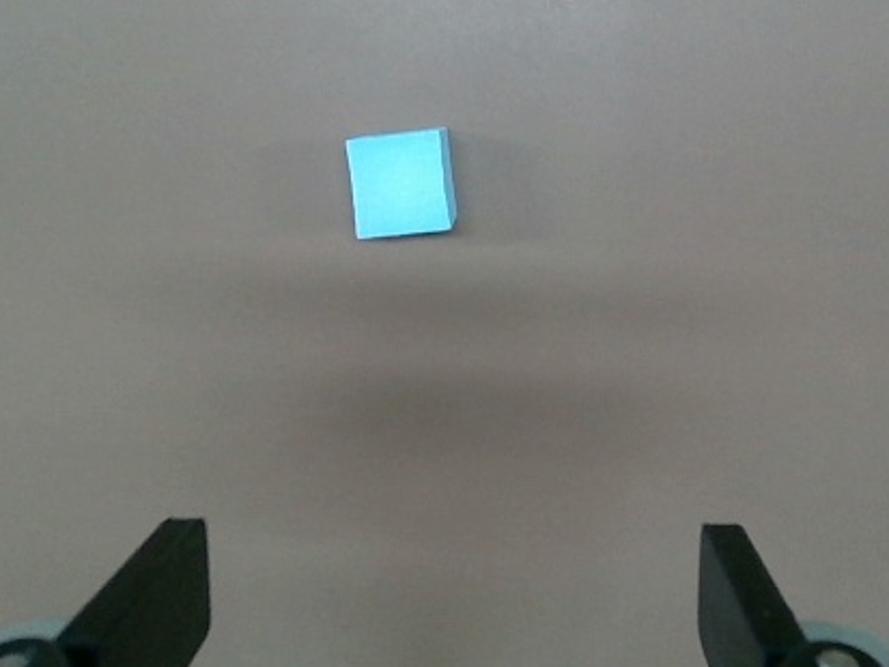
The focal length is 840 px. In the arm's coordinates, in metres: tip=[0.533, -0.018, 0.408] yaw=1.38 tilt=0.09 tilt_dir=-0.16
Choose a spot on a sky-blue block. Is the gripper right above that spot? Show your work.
Sky-blue block: at (401, 171)
Spot straight below the gripper: (493, 206)
Gap right in the image ≈ -0.055 m
Gap up in the image ≈ 0.032 m
Image right, in the arm's axes = (cos(yaw), sin(yaw)) = (cos(1.38), sin(1.38)) = (0.190, 0.982)
Image up, in the arm's axes = (-sin(yaw), cos(yaw)) = (-0.982, 0.190)
Move = gap right · image right + gap up · image up = -0.055 · (0.190, 0.982) + 0.032 · (-0.982, 0.190) = (-0.042, -0.048) m
Target = tip + move = (0.533, -0.018) + (-0.042, -0.048) = (0.491, -0.066) m
Length of the move = √((-0.042)² + (-0.048)²) = 0.064 m
Lined up (within 0.02 m)? 0.064 ≥ 0.02, so no
